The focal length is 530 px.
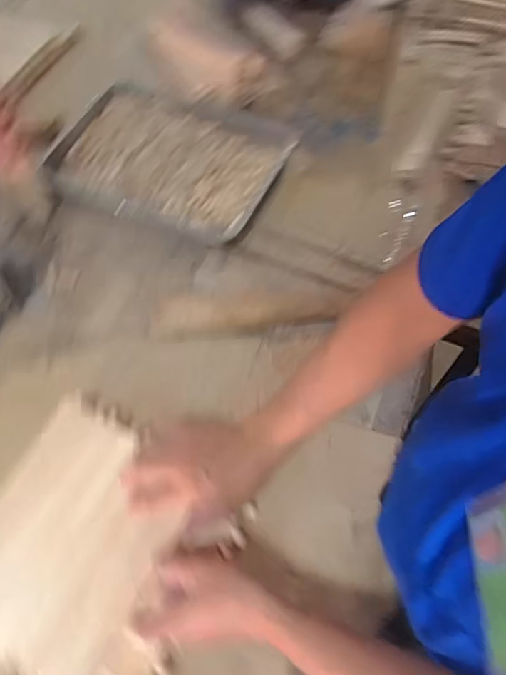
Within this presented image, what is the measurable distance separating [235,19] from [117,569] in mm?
1050

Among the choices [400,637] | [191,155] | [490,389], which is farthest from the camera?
[191,155]

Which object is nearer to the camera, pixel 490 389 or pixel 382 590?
pixel 490 389

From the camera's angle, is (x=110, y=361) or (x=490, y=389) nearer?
(x=490, y=389)

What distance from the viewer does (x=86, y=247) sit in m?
0.846

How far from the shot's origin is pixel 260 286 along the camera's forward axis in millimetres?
833

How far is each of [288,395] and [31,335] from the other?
453 mm

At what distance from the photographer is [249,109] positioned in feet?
3.340

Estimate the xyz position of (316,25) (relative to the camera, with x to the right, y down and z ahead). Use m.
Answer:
(0.137, -0.668, 1.146)

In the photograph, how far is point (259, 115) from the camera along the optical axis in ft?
3.357

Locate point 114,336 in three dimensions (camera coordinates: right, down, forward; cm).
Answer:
(-20.7, -0.2, 78.8)

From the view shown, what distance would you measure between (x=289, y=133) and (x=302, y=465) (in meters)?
0.670

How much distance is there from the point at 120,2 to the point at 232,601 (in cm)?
146.6

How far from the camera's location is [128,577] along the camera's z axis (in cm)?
56.9

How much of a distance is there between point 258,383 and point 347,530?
22.8 cm

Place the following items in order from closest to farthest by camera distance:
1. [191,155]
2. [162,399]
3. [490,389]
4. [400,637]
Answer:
[490,389] < [400,637] < [162,399] < [191,155]

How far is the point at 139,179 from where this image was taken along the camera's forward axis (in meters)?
0.949

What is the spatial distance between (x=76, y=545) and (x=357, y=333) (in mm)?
378

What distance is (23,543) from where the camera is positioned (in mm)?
560

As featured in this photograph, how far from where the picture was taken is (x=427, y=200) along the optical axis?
36.73 inches

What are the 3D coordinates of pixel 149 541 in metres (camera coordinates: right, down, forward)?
(-0.116, 0.227, 0.584)

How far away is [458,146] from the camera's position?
889 mm

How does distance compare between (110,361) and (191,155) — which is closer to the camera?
(110,361)
